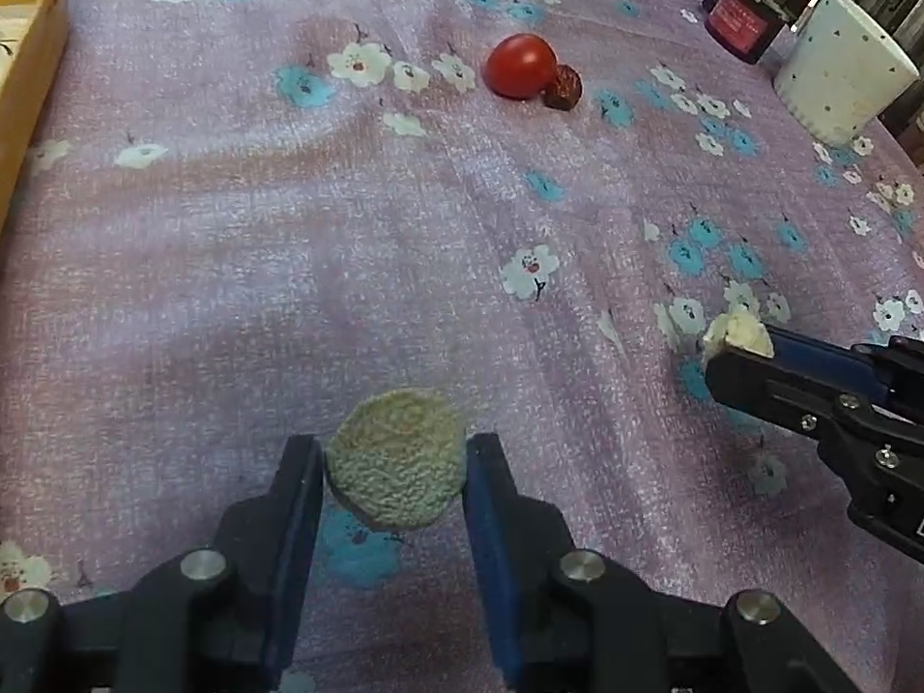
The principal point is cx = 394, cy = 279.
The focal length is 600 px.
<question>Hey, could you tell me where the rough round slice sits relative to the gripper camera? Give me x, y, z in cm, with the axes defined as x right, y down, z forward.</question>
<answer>(0.1, 3.4, 11.2)</answer>
